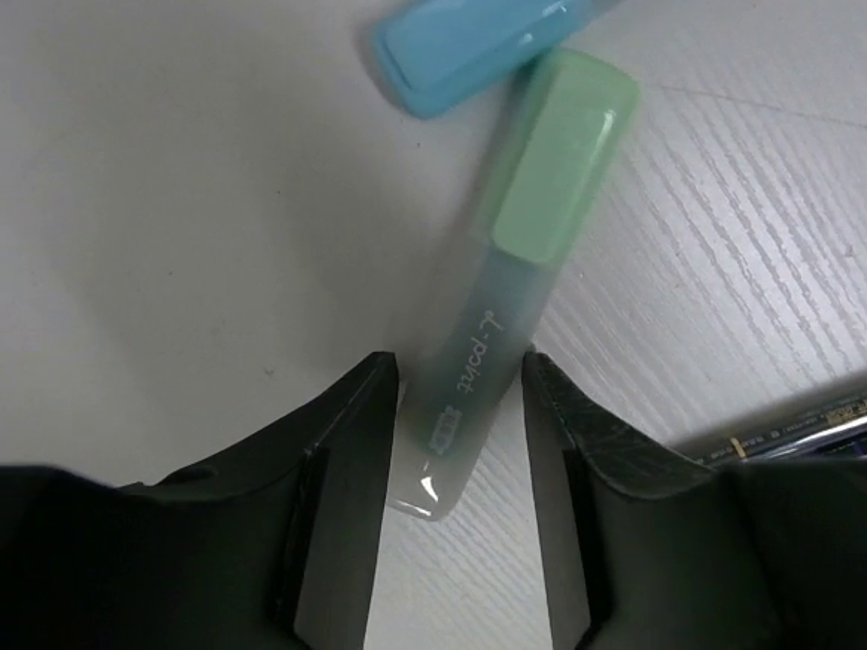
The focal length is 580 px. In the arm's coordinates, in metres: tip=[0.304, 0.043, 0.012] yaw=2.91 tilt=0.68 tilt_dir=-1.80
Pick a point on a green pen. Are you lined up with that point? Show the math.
Green pen: pixel (551, 166)
Spot straight below the gripper: (458, 364)
Offset right in the picture ≈ 0.022 m
Offset up in the picture ≈ 0.049 m
Picture right, in the arm's axes = (cos(yaw), sin(yaw)) = (cos(2.91), sin(2.91)) = (-0.973, 0.230)
Picture up, in the arm's axes = (-sin(yaw), cos(yaw)) = (-0.230, -0.973)
Move = offset right × picture right + offset up × picture up = 0.022 × (-0.973, 0.230) + 0.049 × (-0.230, -0.973) = (-0.033, -0.043) m
Target = tip + move = (0.304, 0.043) + (-0.033, -0.043) = (0.271, 0.000) m
Distance to move = √((-0.033)² + (-0.043)²) = 0.054 m
Lined up (within 0.02 m)? 0.054 ≥ 0.02, so no
